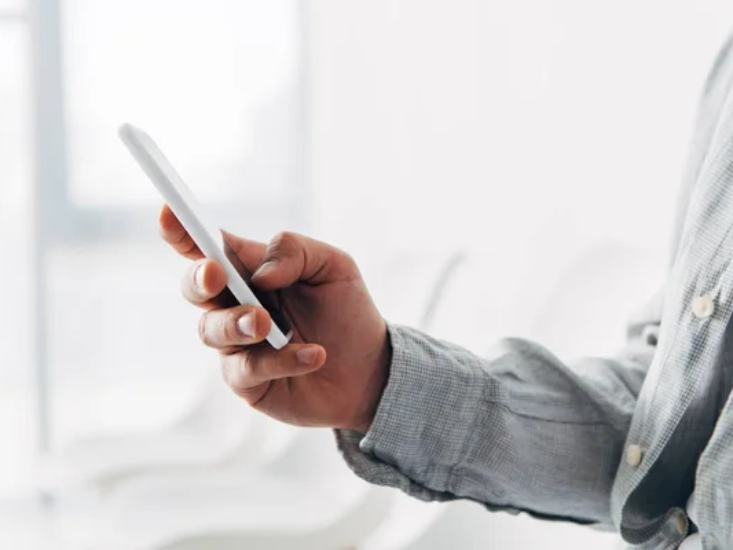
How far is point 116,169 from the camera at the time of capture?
249cm

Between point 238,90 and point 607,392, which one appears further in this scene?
point 238,90

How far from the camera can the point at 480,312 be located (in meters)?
2.08

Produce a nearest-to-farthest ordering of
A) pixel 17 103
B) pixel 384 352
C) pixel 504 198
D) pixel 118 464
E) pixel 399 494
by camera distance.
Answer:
1. pixel 384 352
2. pixel 399 494
3. pixel 118 464
4. pixel 504 198
5. pixel 17 103

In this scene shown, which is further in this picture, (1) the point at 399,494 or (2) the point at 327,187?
(2) the point at 327,187

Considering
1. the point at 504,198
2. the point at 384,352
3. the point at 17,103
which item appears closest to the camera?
the point at 384,352

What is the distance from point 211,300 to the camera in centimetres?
52

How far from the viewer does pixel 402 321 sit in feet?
4.74

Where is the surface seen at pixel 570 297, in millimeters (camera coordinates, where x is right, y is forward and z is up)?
(244, 1151, -27)

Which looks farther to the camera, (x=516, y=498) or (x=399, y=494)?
(x=399, y=494)

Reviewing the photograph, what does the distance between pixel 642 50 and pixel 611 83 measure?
0.14 metres

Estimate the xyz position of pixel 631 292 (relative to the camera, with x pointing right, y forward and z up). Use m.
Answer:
(0.29, 1.05, -0.02)

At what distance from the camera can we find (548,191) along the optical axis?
6.15 ft

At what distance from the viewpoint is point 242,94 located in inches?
99.9

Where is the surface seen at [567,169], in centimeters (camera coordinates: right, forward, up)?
(37, 177, 19)

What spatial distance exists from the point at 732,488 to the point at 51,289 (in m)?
2.14

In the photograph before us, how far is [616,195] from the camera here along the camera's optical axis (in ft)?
4.90

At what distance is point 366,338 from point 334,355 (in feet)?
0.07

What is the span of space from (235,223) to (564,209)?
3.62 feet

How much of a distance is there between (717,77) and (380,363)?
1.11 feet

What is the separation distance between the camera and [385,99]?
8.31ft

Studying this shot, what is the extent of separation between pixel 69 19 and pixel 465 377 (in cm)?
207

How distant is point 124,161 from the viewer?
98.0 inches
